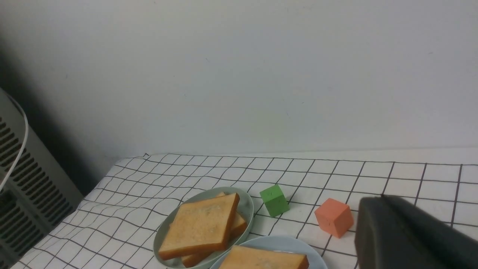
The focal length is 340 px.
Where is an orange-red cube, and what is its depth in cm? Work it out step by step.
Location: (333, 218)
Edges: (322, 229), (347, 205)
Size in pixels = sqrt((347 - 322)^2 + (229 - 205)^2) = 35 px
Actual size ≈ 5.3 cm
Depth = focal length * actual size / size in pixels = 340 * 5.3 / 35 = 51.5 cm
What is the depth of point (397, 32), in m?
0.490
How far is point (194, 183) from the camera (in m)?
0.751
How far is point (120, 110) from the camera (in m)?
0.901
